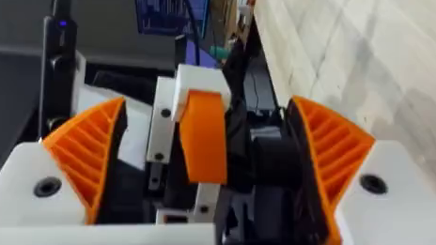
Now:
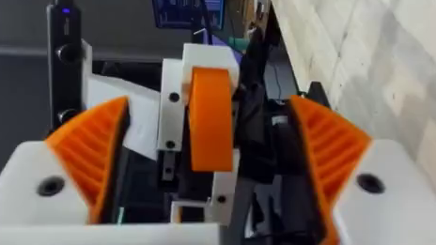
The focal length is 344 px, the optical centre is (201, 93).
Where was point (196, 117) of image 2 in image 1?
[191, 134]
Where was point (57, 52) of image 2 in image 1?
[52, 62]
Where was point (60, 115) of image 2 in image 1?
[50, 123]
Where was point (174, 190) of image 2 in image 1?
[159, 199]
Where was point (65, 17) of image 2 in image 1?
[61, 29]
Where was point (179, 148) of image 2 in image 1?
[167, 160]
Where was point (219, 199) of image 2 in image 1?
[202, 208]
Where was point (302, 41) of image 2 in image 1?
[282, 59]
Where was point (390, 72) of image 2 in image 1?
[363, 97]
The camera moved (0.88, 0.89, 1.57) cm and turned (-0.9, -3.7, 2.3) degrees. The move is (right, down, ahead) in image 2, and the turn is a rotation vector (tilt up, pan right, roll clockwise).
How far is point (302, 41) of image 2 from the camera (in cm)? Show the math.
Same point in image 1: (282, 59)
Lens distortion: small
With the camera's turn undone = (282, 59) rotated by (0.9, 3.7, -2.3) degrees = (304, 49)
Disparity in y = 49 − 41 = 8 px, too small to triangulate
Depth ≈ 50.5 cm
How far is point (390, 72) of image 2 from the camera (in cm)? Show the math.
Same point in image 1: (363, 97)
Lens distortion: small
With the camera's turn undone = (363, 97) rotated by (0.9, 3.7, -2.3) degrees = (391, 84)
Disparity in y = 84 − 72 = 12 px
Pixels from centre = 84 − 93 = -9 px
Depth = (focal length × move down − pixels from centre × move ahead) / disparity = (344 × 0.89 − (-9) × 1.57) / 12 = (306.16 − (-14.13)) / 12 = 320.29 / 12 = 26.7 cm
